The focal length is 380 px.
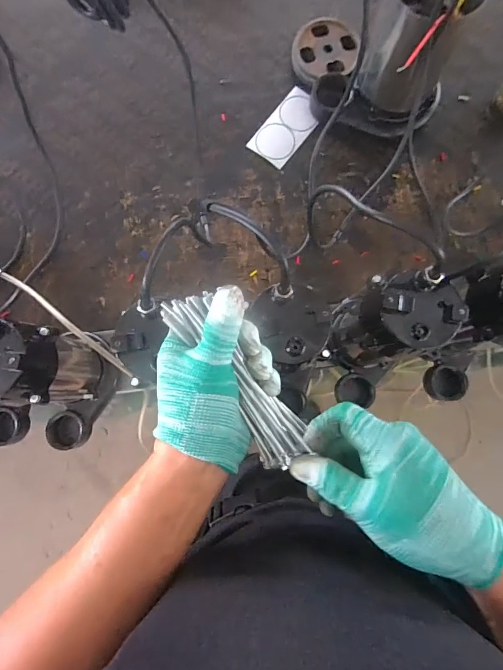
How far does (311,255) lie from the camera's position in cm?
63.1

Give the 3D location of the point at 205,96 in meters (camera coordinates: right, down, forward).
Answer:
(-0.078, -0.403, 0.649)

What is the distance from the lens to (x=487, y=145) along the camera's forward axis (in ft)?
2.200

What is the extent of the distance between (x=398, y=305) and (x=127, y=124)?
55.9 centimetres

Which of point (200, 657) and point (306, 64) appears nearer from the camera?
point (200, 657)

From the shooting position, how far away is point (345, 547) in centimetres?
30.2

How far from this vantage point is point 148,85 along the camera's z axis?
0.661m

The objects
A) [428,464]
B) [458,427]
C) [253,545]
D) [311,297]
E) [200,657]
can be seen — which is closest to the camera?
[200,657]

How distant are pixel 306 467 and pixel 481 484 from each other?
4.748 feet

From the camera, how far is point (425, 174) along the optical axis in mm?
654

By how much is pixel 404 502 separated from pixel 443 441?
132.0 centimetres

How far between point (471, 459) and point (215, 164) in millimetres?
1337

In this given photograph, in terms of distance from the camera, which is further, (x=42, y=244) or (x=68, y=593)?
(x=42, y=244)

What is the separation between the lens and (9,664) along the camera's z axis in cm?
25.9

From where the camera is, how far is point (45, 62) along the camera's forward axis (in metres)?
0.665

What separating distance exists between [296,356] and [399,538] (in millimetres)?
183

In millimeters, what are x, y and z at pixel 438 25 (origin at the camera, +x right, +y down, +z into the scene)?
(219, -362, 448)

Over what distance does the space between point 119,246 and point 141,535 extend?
475 mm

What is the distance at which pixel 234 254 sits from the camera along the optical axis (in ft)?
2.071

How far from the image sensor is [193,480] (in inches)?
10.99

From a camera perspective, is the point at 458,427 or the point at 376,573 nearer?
the point at 376,573

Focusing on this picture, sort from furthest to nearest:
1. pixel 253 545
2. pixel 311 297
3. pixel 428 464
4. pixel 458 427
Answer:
pixel 458 427
pixel 311 297
pixel 253 545
pixel 428 464

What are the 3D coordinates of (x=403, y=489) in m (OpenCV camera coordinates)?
(0.100, 0.102, 0.252)
